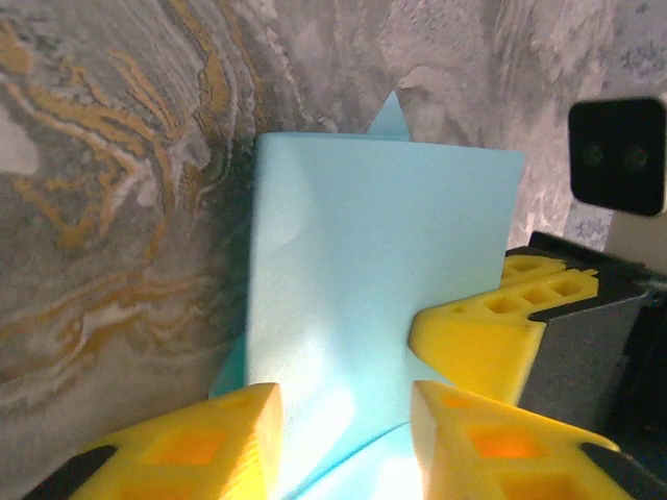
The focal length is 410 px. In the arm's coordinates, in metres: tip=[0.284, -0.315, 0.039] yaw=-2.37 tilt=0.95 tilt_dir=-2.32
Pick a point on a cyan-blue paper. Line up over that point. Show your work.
Cyan-blue paper: at (378, 228)
Where the gripper would land: (288, 374)
Gap right in the picture ≈ 0.030 m
Gap up in the picture ≈ 0.031 m
Picture right, in the arm's axes = (cos(yaw), sin(yaw)) = (cos(-2.37), sin(-2.37)) = (-0.717, -0.697)
Picture up, in the arm's axes = (-sin(yaw), cos(yaw)) = (0.697, -0.717)
Move = gap right · picture right + gap up · picture up = 0.030 · (-0.717, -0.697) + 0.031 · (0.697, -0.717) = (0.000, -0.043) m
Target = tip + move = (0.284, -0.315) + (0.000, -0.043) = (0.284, -0.358) m
Distance to move = √(0.000² + (-0.043)²) = 0.043 m
Already lined up (within 0.02 m)? 0.043 ≥ 0.02, so no
